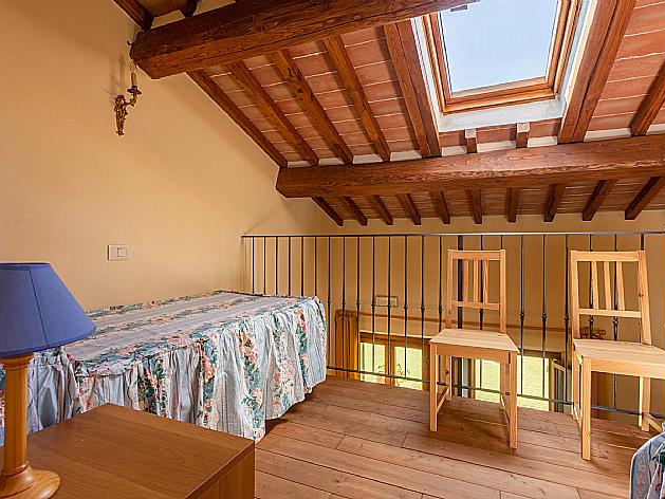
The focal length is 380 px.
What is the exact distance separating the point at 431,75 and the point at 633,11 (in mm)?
1229

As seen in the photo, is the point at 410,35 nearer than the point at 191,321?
No

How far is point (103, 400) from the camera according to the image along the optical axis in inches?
50.7

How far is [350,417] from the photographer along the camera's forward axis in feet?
7.92

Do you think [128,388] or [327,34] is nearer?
[128,388]

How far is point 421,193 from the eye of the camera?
4.41 meters

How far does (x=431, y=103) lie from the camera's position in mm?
3041

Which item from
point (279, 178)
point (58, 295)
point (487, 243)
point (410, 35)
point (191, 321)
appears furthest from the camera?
point (487, 243)

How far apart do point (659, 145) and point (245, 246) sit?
11.6ft

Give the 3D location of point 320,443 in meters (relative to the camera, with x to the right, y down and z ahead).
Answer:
(-0.06, 1.06, 2.09)

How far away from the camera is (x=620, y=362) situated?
6.24ft

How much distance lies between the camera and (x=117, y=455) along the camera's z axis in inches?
35.7

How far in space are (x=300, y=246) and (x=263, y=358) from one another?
2.74 meters

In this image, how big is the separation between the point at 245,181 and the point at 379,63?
5.38 feet

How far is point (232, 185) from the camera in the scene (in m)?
3.47

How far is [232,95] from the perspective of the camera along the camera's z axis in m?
3.18

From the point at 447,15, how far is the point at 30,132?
2.71 meters

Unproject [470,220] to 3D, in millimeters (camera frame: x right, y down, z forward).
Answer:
(1831, -385, 5064)

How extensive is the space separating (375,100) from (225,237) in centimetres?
174

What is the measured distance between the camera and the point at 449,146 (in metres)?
3.50

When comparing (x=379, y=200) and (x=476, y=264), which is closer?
(x=476, y=264)

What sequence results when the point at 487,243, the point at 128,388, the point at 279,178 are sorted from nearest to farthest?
the point at 128,388, the point at 279,178, the point at 487,243

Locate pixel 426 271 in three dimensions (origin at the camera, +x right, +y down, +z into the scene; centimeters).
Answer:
(130, 30, 530)
